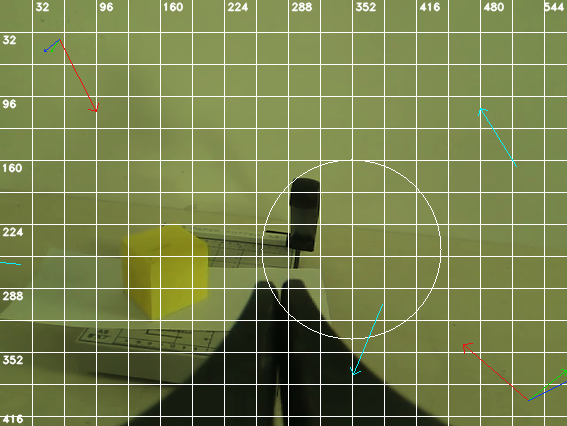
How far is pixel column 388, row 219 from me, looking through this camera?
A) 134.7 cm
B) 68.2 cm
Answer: B
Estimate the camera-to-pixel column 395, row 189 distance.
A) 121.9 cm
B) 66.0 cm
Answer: B
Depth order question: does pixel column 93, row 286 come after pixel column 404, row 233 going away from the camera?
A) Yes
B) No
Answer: B
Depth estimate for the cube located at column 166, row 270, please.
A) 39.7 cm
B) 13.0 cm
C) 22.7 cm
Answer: A
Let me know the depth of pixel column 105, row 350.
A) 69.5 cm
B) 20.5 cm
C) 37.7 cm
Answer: C
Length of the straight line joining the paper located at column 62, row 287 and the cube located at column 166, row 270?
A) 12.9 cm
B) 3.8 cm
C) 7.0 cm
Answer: A
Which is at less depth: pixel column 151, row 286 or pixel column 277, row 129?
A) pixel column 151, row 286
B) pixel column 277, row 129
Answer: A
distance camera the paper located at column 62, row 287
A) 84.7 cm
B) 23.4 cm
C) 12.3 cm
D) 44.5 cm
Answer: D
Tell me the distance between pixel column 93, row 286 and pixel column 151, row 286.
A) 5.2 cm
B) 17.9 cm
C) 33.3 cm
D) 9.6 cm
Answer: D
